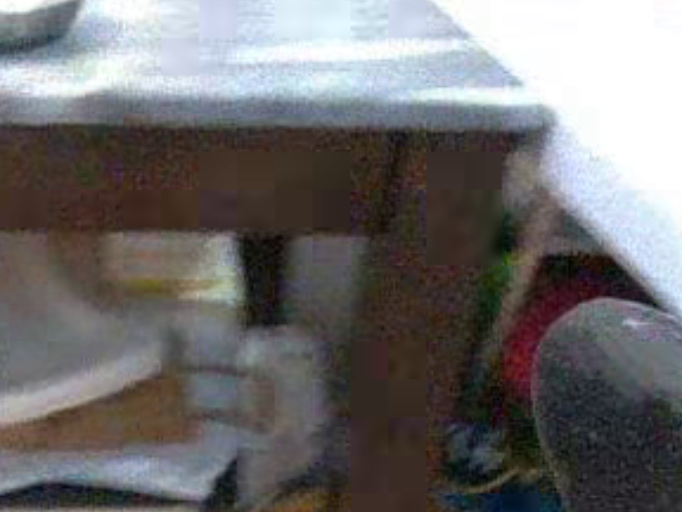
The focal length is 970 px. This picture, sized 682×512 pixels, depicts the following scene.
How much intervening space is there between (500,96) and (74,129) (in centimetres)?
21.9

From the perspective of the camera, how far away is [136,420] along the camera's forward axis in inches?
35.59

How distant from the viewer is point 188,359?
3.293ft

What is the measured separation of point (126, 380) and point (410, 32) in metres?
0.48

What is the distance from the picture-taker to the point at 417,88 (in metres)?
0.51

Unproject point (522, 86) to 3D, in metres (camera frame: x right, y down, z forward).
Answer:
(0.093, -0.089, 0.532)

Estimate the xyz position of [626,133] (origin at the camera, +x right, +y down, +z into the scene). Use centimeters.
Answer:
(13.4, -5.8, 48.8)

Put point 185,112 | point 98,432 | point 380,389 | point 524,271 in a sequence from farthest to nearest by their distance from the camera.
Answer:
point 524,271 → point 98,432 → point 380,389 → point 185,112

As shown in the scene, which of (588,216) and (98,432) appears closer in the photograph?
(588,216)

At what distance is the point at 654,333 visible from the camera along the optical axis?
0.09 meters

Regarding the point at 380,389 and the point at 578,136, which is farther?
the point at 380,389

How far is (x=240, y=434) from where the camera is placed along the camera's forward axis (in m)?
0.92

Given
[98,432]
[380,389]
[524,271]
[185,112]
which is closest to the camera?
[185,112]

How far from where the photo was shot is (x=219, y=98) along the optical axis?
47.8cm

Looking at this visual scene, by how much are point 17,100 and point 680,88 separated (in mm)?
356

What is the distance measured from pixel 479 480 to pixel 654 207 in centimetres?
59.5

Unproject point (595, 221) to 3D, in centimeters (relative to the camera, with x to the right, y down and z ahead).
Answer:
(11.7, -1.5, 47.4)

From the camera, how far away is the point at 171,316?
3.321 feet

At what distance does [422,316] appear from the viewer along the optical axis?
592 millimetres

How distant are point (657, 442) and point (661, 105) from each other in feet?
1.57

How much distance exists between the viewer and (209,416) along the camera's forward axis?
0.93 metres

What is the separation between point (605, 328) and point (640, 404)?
0.042 feet

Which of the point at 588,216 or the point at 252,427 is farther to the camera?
the point at 252,427
